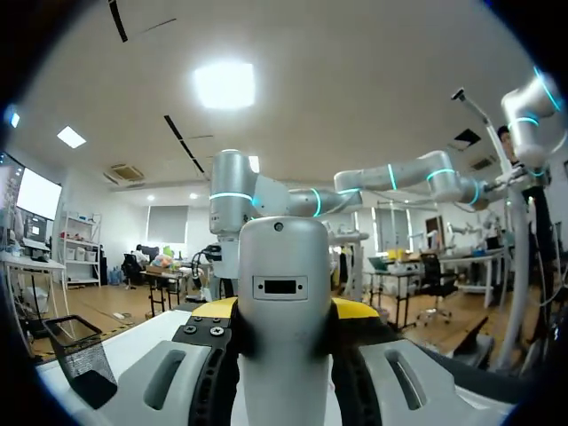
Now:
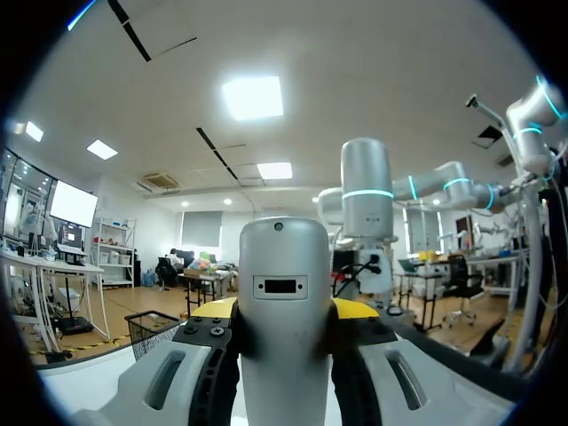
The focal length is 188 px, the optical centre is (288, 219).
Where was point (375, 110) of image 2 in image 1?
[351, 105]
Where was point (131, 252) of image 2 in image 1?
[97, 248]
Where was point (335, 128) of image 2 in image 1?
[307, 121]
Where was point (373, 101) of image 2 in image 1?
[349, 96]
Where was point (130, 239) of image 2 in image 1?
[95, 234]
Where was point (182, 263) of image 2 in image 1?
[148, 260]
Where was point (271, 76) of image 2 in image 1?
[246, 64]
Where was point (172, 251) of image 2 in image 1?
[138, 247]
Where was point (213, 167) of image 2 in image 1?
[179, 158]
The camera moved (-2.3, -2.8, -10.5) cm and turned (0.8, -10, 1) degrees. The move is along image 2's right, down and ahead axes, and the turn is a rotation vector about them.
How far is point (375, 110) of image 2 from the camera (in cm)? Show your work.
Match in image 1: (351, 105)
Lens distortion: too large to triangulate
Depth ~ 185.7 cm
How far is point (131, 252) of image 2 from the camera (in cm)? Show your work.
Match in image 1: (97, 248)
Lens distortion: too large to triangulate
Depth ~ 347.0 cm
